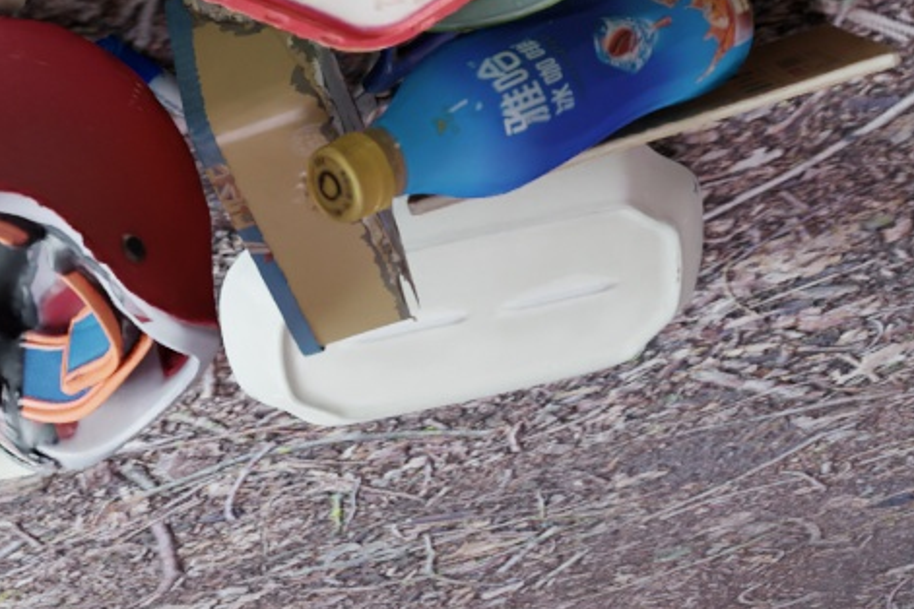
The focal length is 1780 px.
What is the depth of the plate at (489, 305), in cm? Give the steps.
Endpoints: (227, 360), (701, 232)
True size ≈ 25.8 cm
Size in the image = sqrt((701 - 227)^2 + (360 - 232)^2) = 491 px
Depth = focal length * true size / size in the image = 1780 * 25.8 / 491 = 93.5 cm
